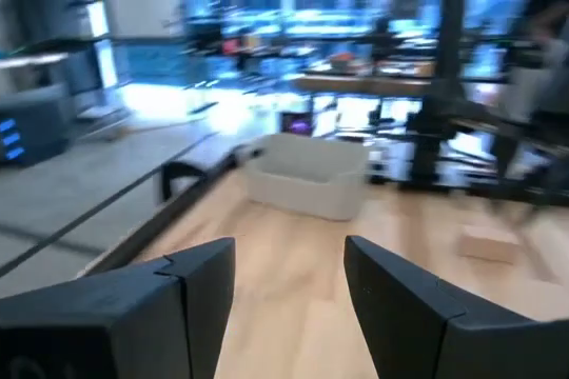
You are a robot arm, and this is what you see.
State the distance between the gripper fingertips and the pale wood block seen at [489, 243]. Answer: 0.414 m.
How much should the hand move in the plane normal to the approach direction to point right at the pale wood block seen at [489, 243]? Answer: 0.274 m right and 0.145 m down.
